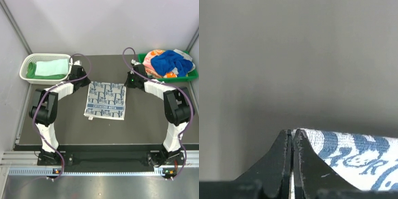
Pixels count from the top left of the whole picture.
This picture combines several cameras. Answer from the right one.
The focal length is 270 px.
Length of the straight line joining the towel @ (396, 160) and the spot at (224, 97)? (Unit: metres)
~0.132 metres
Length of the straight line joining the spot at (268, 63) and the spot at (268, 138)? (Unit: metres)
~0.056 metres
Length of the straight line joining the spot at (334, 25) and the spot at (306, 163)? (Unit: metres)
~0.156 metres
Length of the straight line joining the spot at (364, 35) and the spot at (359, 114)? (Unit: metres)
~0.071 metres
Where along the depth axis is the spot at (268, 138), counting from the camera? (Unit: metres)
~0.201 metres
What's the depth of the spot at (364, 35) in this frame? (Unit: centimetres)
~23.9 centimetres
